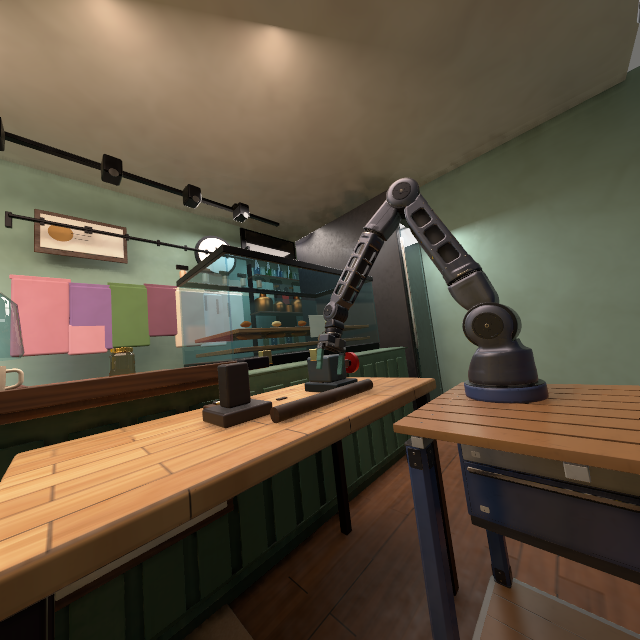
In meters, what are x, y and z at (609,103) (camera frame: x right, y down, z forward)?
(2.781, -2.080, 2.430)

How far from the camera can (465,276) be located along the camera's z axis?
77.5cm

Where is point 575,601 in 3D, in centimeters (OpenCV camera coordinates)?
(95.1, 104.8, 94.2)

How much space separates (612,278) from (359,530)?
10.445 ft

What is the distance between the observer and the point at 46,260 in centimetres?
258.7

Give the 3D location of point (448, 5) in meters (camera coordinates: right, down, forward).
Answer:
(0.854, -2.091, 1.682)

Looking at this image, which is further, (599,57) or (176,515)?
(599,57)

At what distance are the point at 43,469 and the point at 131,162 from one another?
3.25 meters

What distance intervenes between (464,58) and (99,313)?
392.1 cm

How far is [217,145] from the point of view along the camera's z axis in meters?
2.59

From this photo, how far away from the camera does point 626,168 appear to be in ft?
7.74

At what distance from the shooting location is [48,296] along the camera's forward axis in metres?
2.26

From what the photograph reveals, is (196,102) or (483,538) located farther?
(196,102)

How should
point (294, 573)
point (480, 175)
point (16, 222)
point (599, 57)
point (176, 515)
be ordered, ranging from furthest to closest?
point (480, 175) > point (16, 222) > point (599, 57) > point (294, 573) > point (176, 515)

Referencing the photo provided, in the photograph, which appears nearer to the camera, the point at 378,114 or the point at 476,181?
the point at 378,114

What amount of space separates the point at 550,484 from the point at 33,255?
4067 mm

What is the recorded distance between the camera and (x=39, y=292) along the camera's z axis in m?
2.22

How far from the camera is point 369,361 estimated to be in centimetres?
203.8

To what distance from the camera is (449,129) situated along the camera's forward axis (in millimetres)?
2714

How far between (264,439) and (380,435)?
1.63 m

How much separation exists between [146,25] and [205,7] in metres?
0.41

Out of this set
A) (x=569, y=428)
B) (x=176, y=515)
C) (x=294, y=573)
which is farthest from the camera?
(x=294, y=573)

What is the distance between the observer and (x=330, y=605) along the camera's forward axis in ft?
3.37
